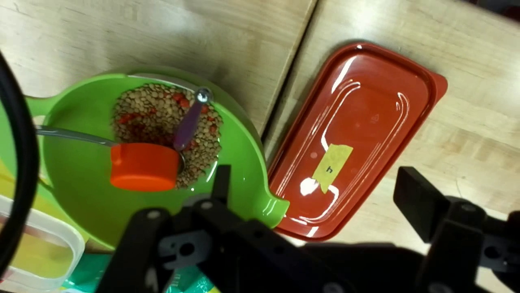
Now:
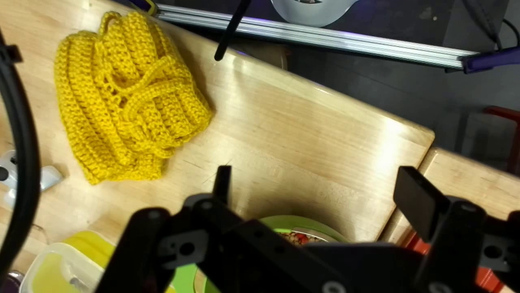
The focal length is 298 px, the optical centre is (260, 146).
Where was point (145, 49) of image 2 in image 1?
out of view
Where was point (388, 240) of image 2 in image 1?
[289, 95]
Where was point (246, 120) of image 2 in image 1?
out of view
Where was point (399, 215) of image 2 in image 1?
[301, 61]
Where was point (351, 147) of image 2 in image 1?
out of view
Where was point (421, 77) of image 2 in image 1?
out of view
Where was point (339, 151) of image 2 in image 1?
out of view
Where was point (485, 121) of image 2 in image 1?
out of view
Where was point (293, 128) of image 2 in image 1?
out of view
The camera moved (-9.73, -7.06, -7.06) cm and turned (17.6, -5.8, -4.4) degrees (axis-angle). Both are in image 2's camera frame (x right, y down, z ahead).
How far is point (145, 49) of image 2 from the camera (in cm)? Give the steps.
Match in image 1: out of view, so can't triangulate
Depth ≈ 30.6 cm
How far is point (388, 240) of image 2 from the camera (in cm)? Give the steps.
Match in image 1: (289, 95)
Lens distortion: small
With the camera's turn undone = (289, 95) rotated by (-17.6, 5.8, 4.4) degrees = (320, 191)
Disparity in x = 320 − 388 = -68 px
Pixels from centre = 320 − 260 = 60 px
Depth = (focal length × move right − pixels from centre × move ahead) / disparity = (298 × (-9.73) − 60 × (-7.06)) / (-68) = (-2899.54 − (-423.6)) / (-68) = -2475.94 / (-68) = 36.4 cm
